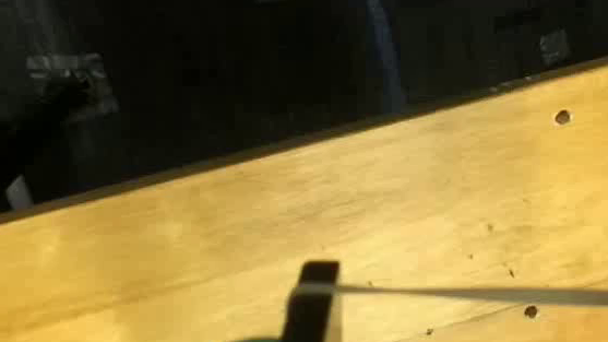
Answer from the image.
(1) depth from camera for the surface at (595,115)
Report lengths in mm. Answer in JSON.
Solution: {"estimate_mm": 487}
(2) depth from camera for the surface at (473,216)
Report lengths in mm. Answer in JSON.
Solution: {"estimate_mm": 503}
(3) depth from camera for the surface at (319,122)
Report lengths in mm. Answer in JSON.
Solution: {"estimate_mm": 1570}
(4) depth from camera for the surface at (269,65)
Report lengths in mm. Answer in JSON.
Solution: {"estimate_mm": 1527}
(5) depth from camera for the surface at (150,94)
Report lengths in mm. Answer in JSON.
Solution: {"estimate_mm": 1530}
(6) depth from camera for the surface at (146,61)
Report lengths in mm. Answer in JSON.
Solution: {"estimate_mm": 1511}
